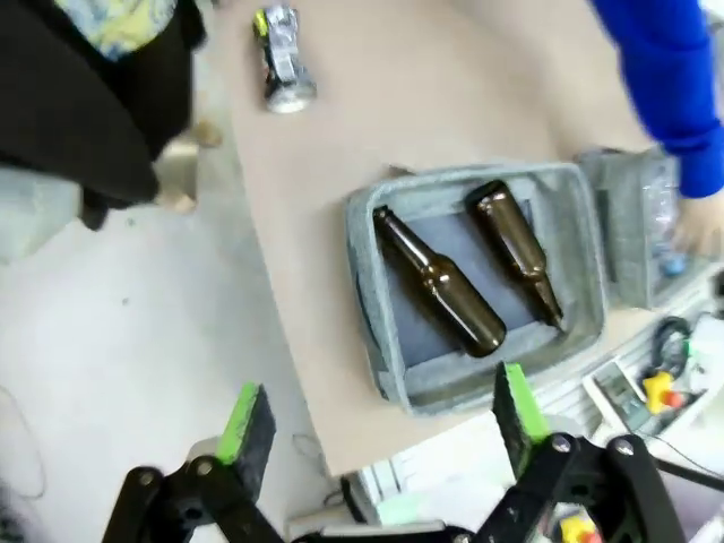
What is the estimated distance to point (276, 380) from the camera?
4.130 feet

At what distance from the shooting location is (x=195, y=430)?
46.68 inches

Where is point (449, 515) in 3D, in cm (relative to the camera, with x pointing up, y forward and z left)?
(-39.6, 59.5, -14.6)

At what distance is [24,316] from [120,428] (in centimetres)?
49.9

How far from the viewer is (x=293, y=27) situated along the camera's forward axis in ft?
1.167

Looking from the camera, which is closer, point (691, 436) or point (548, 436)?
point (548, 436)

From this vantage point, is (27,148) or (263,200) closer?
(27,148)

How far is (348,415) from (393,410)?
0.169 feet

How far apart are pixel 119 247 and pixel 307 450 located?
0.903m

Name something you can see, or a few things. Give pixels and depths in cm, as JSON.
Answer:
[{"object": "silver can", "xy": [281, 70], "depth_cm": 35.5}]

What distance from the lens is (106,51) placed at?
0.959 ft

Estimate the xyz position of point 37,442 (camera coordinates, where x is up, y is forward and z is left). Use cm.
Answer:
(-57.5, 101.7, 113.5)

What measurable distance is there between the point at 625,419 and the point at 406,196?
1.985 feet

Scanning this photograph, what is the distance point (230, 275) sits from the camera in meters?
1.220

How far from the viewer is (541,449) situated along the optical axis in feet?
0.296

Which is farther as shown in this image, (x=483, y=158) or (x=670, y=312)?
(x=670, y=312)

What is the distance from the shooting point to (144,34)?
0.319 m

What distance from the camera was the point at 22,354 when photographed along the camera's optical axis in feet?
3.317
